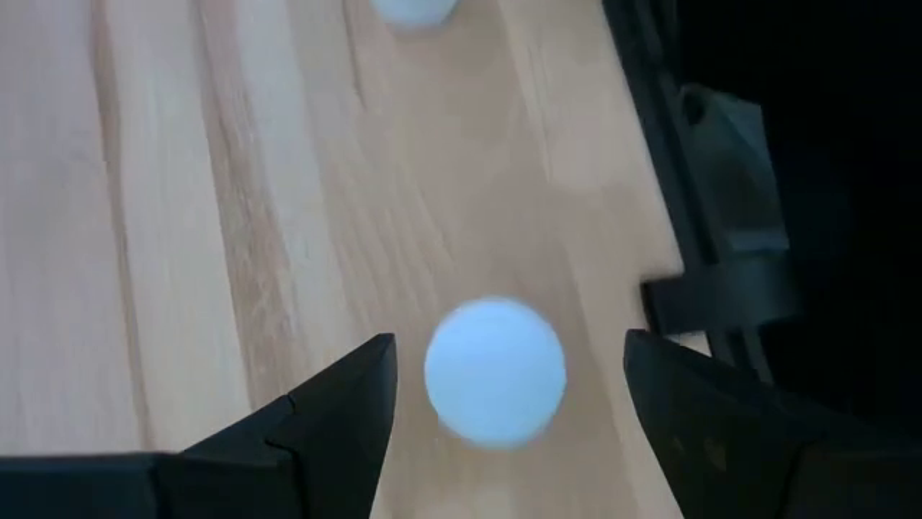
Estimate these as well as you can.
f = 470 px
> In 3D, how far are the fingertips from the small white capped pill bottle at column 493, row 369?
0.3 inches
